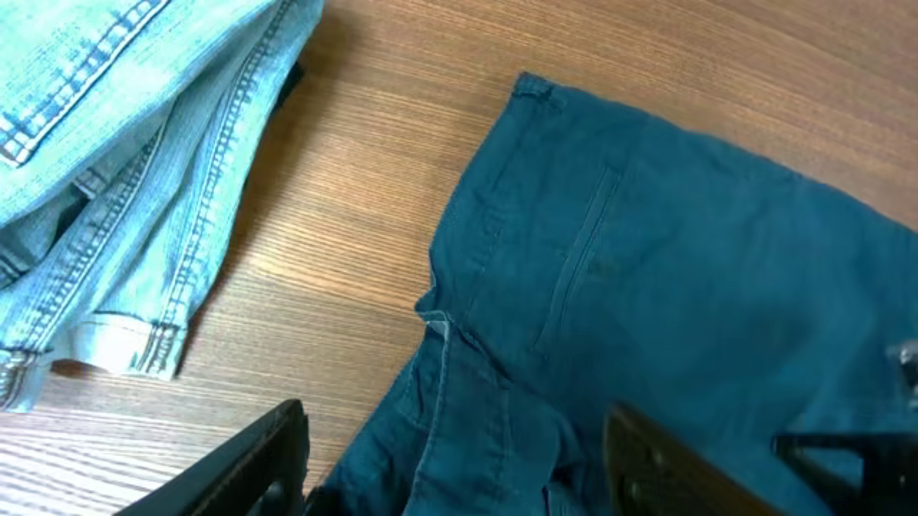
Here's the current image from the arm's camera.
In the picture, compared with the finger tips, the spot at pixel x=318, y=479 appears lower.
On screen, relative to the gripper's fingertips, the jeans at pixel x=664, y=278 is higher.
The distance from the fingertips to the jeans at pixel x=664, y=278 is 27.8 centimeters.
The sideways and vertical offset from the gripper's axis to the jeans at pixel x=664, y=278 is 14.6 centimeters right and 8.6 centimeters down.
